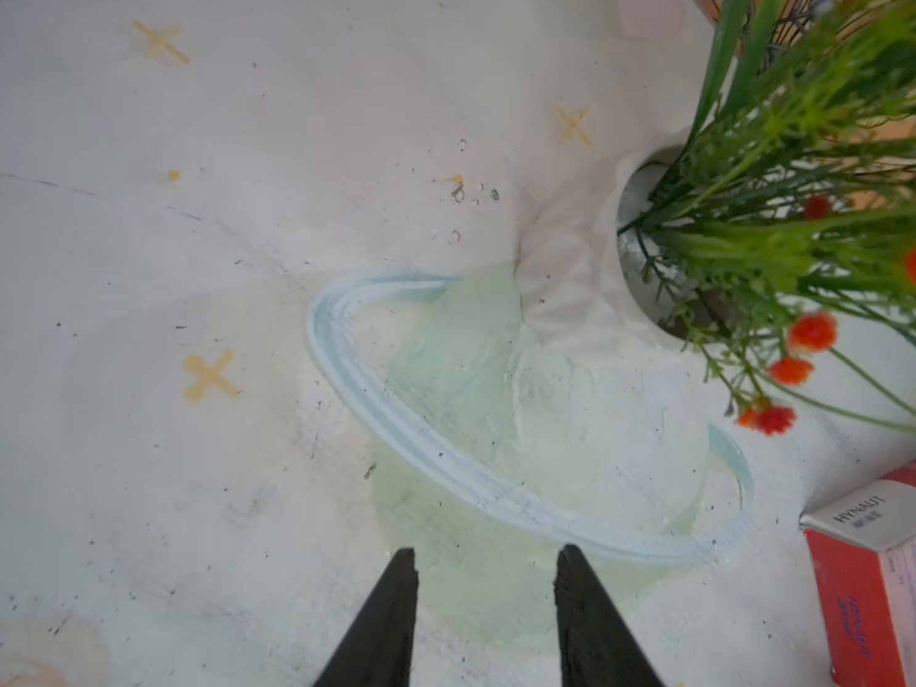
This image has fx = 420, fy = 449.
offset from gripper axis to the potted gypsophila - Right by 9.0 centimetres, up by 6.2 centimetres
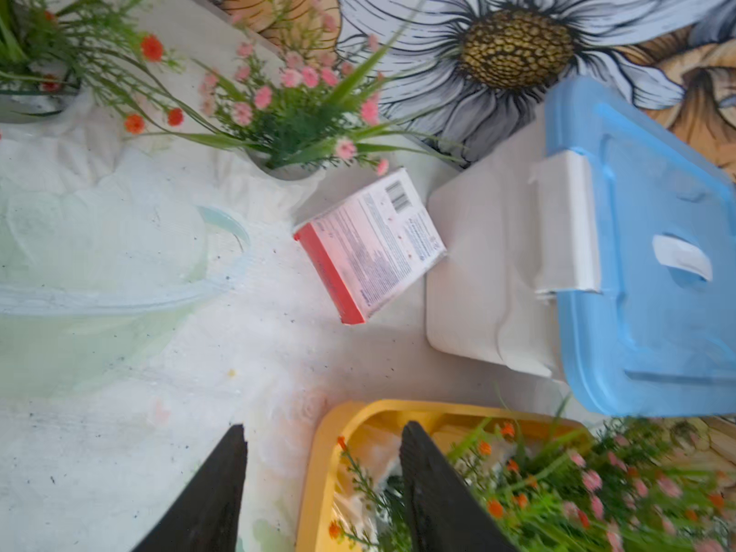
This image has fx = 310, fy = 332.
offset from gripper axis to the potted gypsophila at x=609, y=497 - Right by 22.0 centimetres, down by 17.2 centimetres
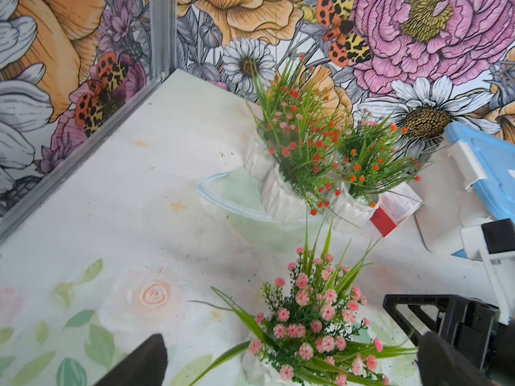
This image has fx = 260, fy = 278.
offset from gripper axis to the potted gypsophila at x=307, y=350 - Right by 0.9 centimetres, down by 10.2 centimetres
